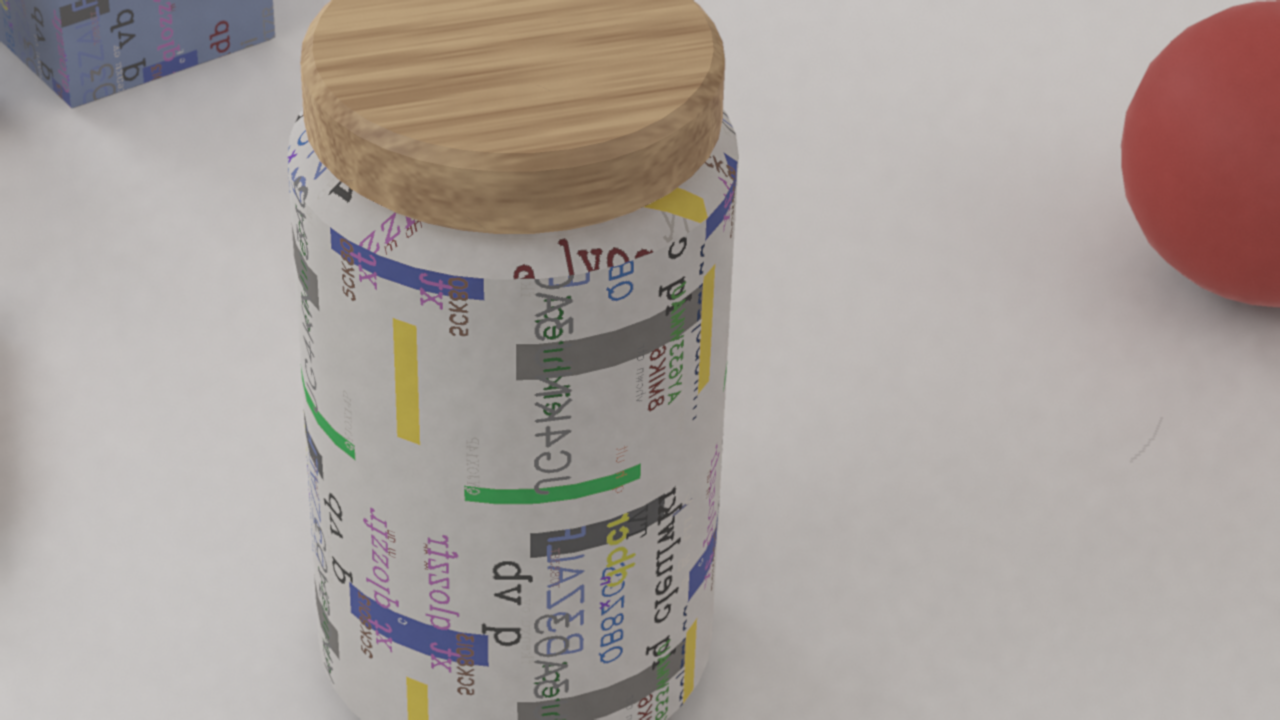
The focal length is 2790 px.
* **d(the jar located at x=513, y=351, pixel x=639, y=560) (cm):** 5
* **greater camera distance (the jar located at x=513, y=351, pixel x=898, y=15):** pixel x=898, y=15
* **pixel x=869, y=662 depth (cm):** 53
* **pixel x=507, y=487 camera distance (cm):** 45
